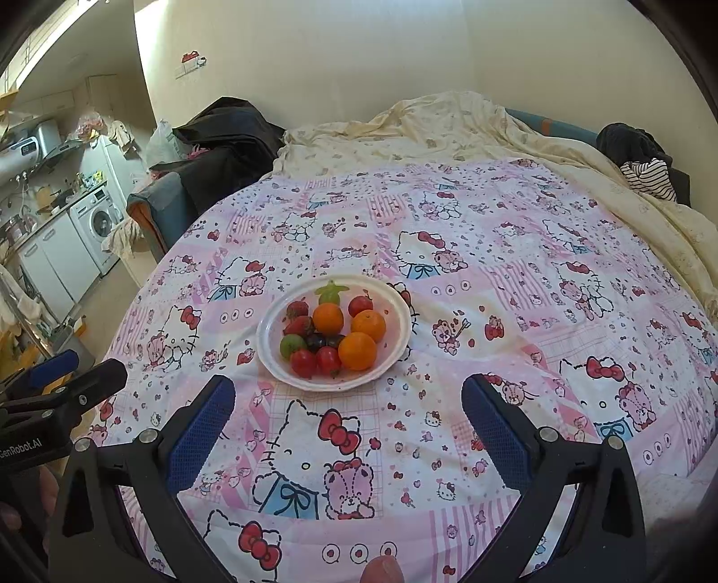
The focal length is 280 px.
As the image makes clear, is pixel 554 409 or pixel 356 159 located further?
pixel 356 159

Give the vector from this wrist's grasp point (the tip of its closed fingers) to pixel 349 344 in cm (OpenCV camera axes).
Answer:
(0.1, 1.5, 17.9)

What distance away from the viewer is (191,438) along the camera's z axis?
0.071 meters

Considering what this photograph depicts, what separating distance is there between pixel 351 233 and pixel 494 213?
1.028 ft

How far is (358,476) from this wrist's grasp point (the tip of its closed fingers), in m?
0.149

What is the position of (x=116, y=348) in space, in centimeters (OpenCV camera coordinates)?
(-40.6, 8.7, 35.4)

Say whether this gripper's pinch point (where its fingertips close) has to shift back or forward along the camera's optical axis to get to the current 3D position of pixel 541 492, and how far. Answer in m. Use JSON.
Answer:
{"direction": "back", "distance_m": 0.087}

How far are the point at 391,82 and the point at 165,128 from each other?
1255 millimetres

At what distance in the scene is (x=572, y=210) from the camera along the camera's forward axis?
19.64 inches

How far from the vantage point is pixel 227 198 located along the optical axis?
64.0 centimetres

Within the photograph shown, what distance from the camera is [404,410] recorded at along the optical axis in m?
0.267

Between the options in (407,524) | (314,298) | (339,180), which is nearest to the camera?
(407,524)

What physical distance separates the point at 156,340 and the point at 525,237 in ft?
2.182

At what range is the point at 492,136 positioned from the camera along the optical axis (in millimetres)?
1016

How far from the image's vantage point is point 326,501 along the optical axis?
0.638ft

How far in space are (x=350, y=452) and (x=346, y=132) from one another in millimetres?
1501

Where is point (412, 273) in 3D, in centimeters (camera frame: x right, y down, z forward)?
(9.8, -3.8, 41.2)

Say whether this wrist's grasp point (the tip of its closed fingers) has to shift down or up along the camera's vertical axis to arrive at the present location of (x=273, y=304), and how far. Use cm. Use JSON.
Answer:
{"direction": "up", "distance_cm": 2.8}

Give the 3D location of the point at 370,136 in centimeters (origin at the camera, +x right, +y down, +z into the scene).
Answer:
(11.7, -83.9, 125.6)

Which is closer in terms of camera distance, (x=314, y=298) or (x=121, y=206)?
(x=314, y=298)

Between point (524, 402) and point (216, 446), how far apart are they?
32.4cm

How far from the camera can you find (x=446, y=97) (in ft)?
3.839

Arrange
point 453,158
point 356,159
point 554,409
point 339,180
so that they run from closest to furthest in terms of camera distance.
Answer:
point 554,409 → point 339,180 → point 453,158 → point 356,159

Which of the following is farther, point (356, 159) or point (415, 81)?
point (415, 81)

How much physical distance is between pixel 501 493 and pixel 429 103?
161.3cm

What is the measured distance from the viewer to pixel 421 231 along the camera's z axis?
1.617ft

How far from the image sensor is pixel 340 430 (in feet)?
0.850
